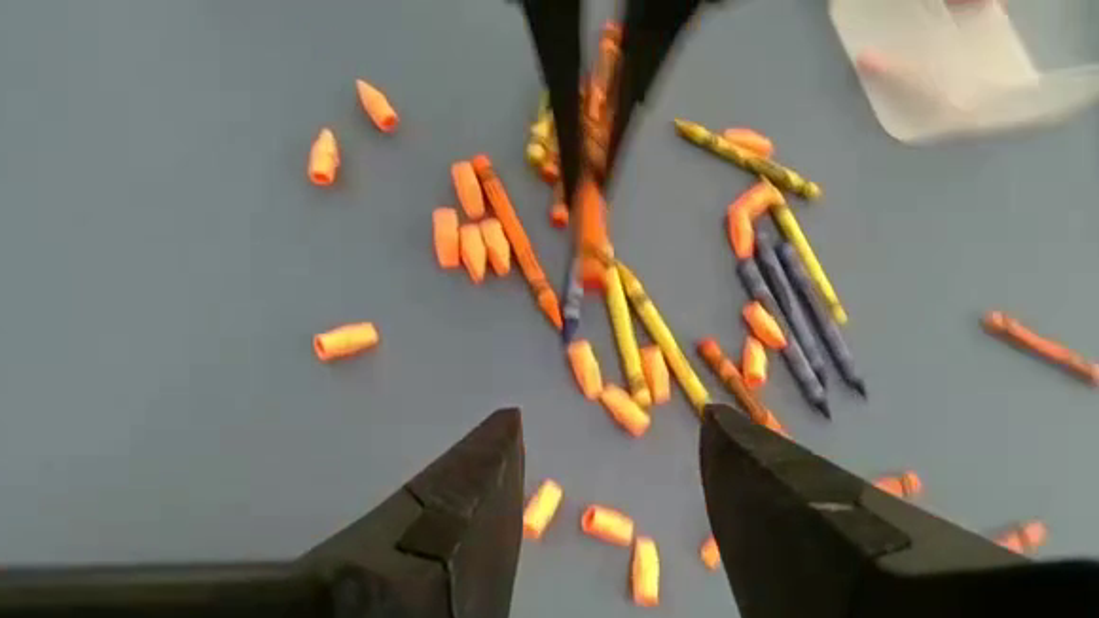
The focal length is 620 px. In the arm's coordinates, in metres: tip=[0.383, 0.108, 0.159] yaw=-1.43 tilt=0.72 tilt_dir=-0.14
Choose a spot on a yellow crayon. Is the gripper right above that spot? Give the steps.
Yellow crayon: pixel (686, 376)
Going straight down, the gripper lands at: (484, 504)
Error right in the picture: about 0.094 m
Error up in the picture: about 0.060 m
Picture right, in the arm's axes = (cos(yaw), sin(yaw)) = (cos(-1.43), sin(-1.43)) = (0.140, -0.990)
Picture up, in the arm's axes = (-sin(yaw), cos(yaw)) = (0.990, 0.140)
Move = error right * picture right + error up * picture up = 0.094 * (0.140, -0.990) + 0.060 * (0.990, 0.140) = (0.073, -0.085) m
Goal = tip + move = (0.383, 0.108) + (0.073, -0.085) = (0.456, 0.023) m
Distance to move = sqrt(0.073^2 + (-0.085)^2) = 0.112 m
Lined up (within 0.02 m)? 0.112 >= 0.02, so no
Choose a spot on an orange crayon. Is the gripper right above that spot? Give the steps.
Orange crayon: pixel (491, 186)
Going straight down, the gripper lands at: (484, 504)
Error right in the picture: about -0.004 m
Error up in the picture: about 0.145 m
Picture right, in the arm's axes = (cos(yaw), sin(yaw)) = (cos(-1.43), sin(-1.43)) = (0.140, -0.990)
Picture up, in the arm's axes = (-sin(yaw), cos(yaw)) = (0.990, 0.140)
Move = error right * picture right + error up * picture up = -0.004 * (0.140, -0.990) + 0.145 * (0.990, 0.140) = (0.143, 0.024) m
Goal = tip + move = (0.383, 0.108) + (0.143, 0.024) = (0.526, 0.132) m
Distance to move = sqrt(0.143^2 + 0.024^2) = 0.145 m
Lined up (within 0.02 m)? 0.145 >= 0.02, so no
